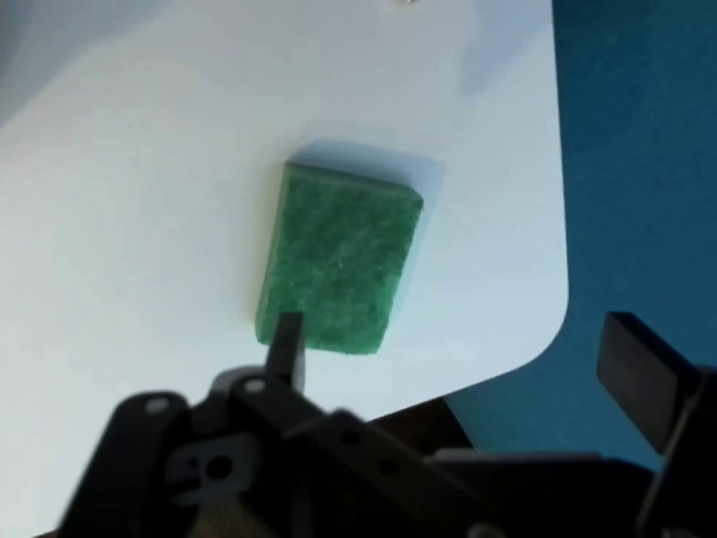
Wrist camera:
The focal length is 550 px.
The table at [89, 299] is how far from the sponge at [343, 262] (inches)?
Around 4.6 inches.

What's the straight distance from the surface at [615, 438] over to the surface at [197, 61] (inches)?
Around 23.3 inches.

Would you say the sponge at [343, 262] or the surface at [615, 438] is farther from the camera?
The surface at [615, 438].

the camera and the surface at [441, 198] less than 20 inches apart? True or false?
True.

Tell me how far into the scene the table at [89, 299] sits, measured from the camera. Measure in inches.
Around 9.8 inches.

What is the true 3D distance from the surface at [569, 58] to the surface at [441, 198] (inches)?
Around 9.5 inches.

